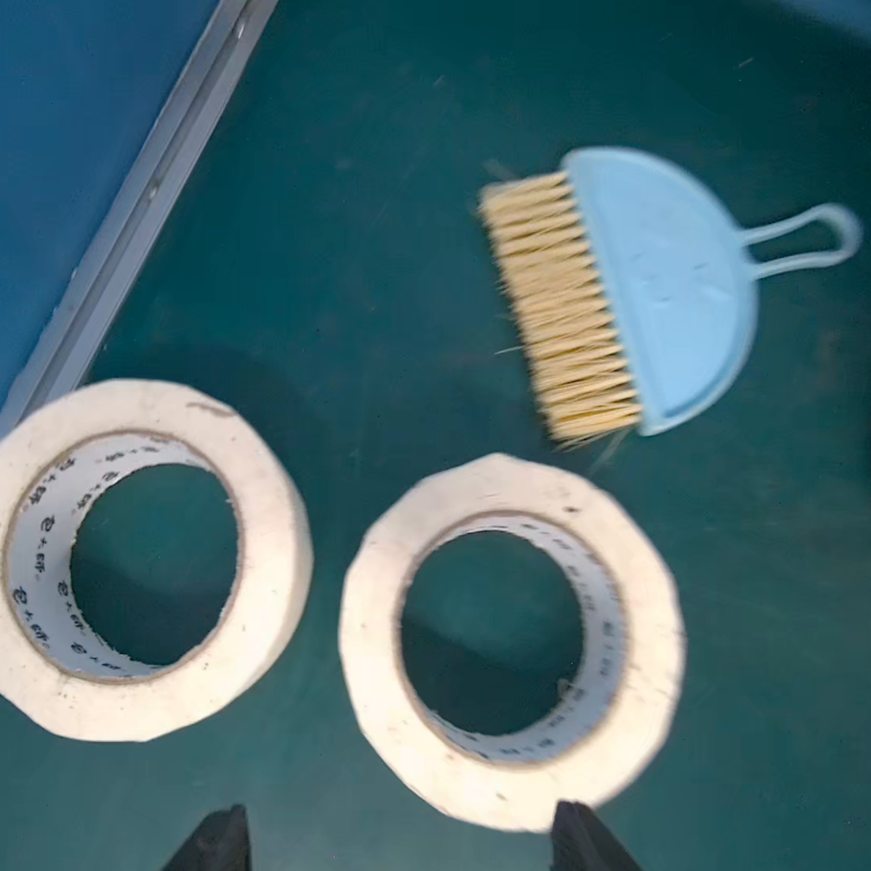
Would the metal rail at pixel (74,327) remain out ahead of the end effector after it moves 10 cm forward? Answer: yes
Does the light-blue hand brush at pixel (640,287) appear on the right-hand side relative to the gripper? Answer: yes
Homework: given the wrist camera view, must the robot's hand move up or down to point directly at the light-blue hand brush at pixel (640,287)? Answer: up
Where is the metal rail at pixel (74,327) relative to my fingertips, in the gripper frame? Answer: 15.4 cm to the left; 4.0 cm up; 19.0 cm forward
